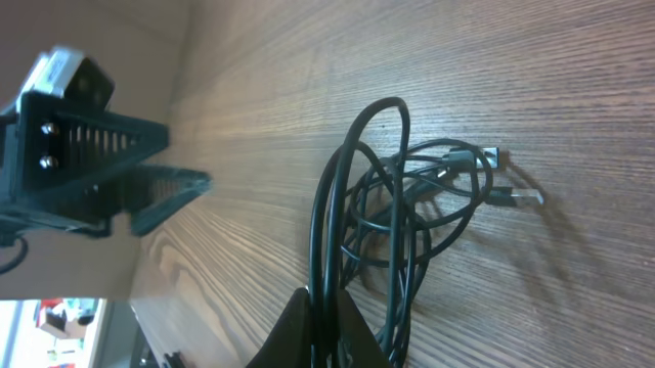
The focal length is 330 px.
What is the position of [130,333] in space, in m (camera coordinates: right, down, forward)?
(-1.122, 0.874, 1.904)

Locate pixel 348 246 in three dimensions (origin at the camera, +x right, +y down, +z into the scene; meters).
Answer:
(0.020, 0.052, 0.269)

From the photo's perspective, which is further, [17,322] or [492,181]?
[17,322]

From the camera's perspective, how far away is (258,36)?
1.632 feet

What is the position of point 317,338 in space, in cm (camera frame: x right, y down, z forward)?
(-0.2, 3.7, 7.9)

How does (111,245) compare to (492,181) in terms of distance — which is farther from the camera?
(111,245)

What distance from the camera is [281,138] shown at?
391 millimetres

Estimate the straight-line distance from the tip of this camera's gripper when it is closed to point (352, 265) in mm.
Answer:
177

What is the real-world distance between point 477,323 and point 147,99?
866 millimetres

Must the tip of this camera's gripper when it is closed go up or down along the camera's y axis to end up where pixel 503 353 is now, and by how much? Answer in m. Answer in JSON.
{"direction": "down", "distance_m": 0.057}

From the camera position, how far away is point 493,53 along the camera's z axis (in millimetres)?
211

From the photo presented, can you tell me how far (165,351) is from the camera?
1.867ft

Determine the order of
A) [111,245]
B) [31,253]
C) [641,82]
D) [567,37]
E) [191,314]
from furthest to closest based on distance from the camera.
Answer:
[111,245]
[31,253]
[191,314]
[567,37]
[641,82]

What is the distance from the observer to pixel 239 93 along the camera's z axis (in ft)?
1.68

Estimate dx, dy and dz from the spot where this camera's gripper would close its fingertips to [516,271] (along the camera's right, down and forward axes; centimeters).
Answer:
(10.5, 1.3, 8.4)

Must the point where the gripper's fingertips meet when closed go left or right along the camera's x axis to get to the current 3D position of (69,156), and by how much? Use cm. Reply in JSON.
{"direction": "left", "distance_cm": 14.5}

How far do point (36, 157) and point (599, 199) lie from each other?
290 mm

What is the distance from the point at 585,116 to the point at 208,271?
46.8cm

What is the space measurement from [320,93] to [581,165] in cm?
24.1

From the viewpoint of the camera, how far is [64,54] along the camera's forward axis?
0.25 m

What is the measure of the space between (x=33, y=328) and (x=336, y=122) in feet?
7.61

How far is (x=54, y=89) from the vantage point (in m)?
0.23

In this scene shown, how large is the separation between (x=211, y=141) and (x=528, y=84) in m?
0.49

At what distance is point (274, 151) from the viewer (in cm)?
39.9

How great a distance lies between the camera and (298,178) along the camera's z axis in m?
0.35

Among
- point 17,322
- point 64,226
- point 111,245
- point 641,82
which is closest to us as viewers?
point 641,82
